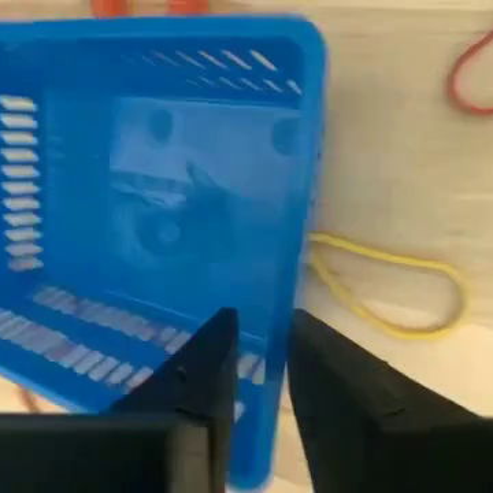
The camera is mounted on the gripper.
What's the remaining forward stroke to the blue basket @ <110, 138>? (Unit: metres) Return JSON.
Answer:
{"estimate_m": 0.09}
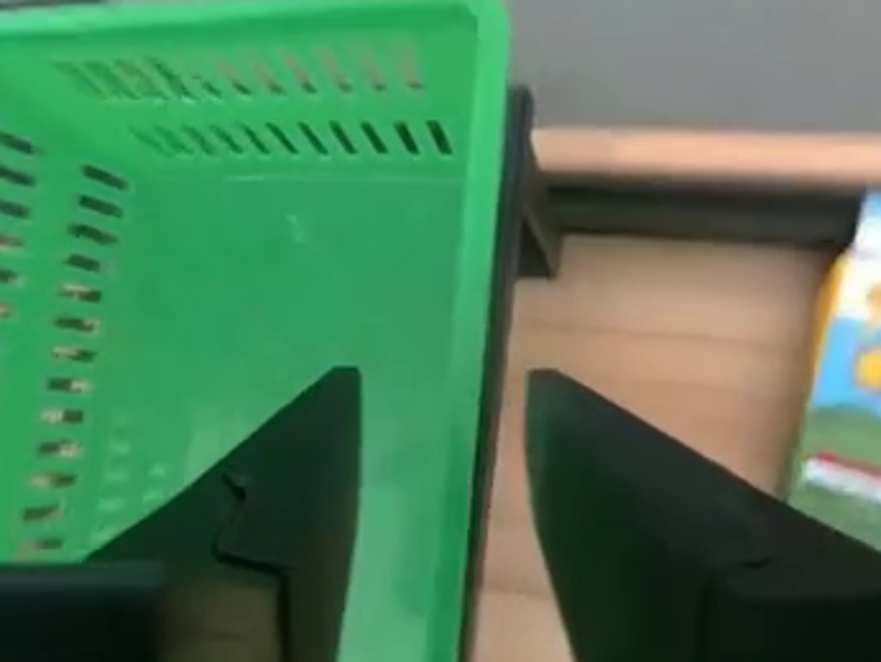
What's the remaining forward stroke to the green basket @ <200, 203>? (Unit: metres) Return JSON.
Answer:
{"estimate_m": 0.09}
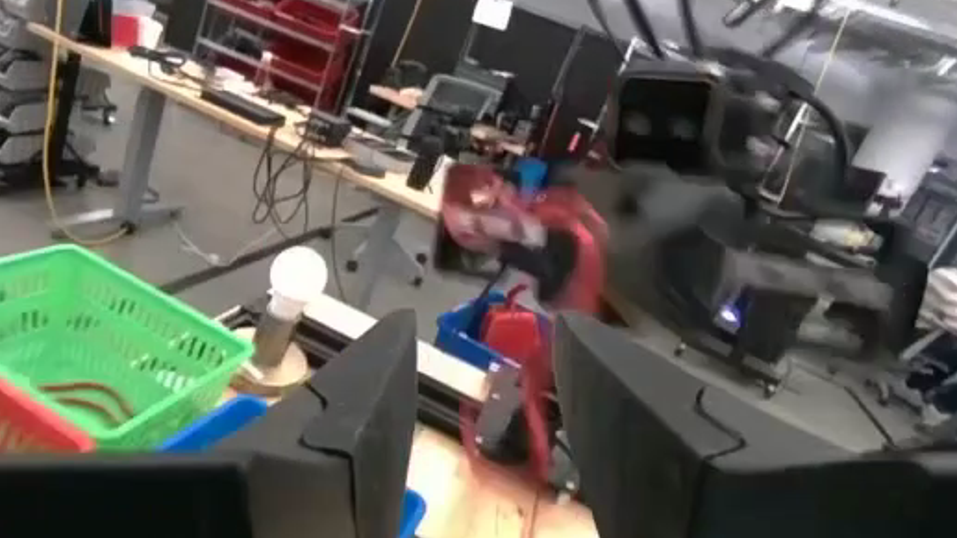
What's the remaining forward stroke to the green basket @ <52, 317>? (Unit: metres) Return JSON.
Answer:
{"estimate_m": 0.25}
